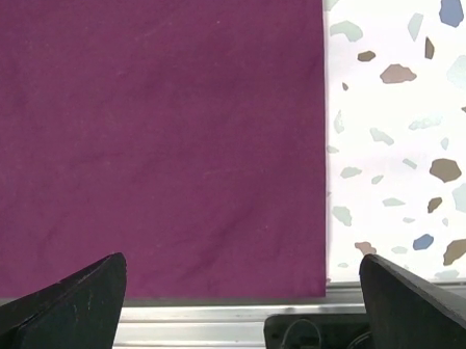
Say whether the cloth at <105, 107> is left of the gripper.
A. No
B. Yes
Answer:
B
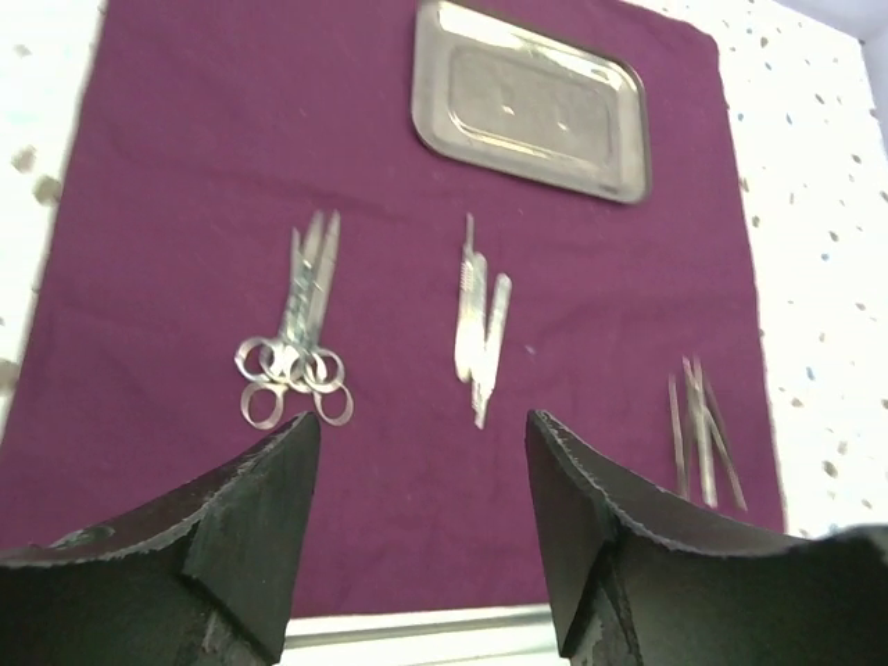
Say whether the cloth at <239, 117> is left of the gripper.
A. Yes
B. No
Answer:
A
